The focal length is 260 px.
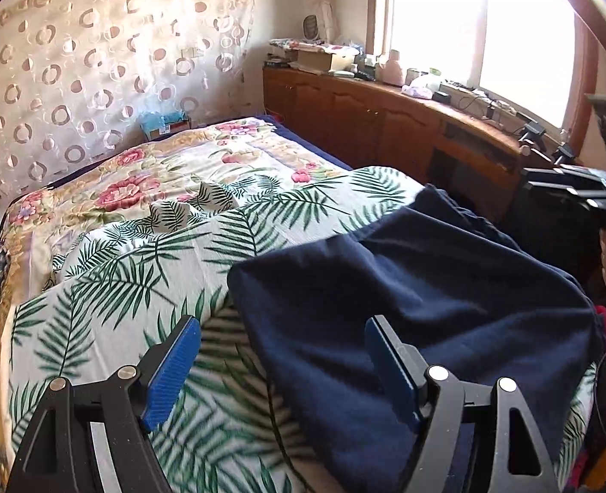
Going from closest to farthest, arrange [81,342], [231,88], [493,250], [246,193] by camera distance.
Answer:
1. [81,342]
2. [493,250]
3. [246,193]
4. [231,88]

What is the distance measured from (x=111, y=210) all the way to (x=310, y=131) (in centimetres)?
137.9

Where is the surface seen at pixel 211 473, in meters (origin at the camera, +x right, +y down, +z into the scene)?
(-0.050, 0.132, 0.103)

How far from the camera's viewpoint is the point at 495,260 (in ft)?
0.633

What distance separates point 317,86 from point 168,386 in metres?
1.756

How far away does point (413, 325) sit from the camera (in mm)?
179

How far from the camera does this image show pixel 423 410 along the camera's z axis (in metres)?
0.060

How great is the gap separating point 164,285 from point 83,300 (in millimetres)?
88

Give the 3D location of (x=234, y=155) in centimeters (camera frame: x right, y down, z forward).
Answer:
(-26.7, -36.4, 97.9)

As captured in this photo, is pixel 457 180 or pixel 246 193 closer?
pixel 246 193

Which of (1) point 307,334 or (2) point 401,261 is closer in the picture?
(1) point 307,334

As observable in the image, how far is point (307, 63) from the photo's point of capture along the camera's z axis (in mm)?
1425

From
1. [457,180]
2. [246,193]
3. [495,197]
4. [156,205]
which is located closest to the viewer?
[156,205]

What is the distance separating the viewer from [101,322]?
0.164 m

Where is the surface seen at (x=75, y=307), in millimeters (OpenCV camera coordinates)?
(-206, 55, 169)

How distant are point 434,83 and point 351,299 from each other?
152.8cm

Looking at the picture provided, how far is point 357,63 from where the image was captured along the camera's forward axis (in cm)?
141.2

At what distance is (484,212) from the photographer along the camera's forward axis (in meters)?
0.999

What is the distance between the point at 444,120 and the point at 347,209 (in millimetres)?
1057

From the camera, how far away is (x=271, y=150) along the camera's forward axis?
1.021 metres

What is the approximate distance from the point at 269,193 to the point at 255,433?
0.683 metres

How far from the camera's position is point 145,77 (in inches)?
49.62

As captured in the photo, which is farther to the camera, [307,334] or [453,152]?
[453,152]
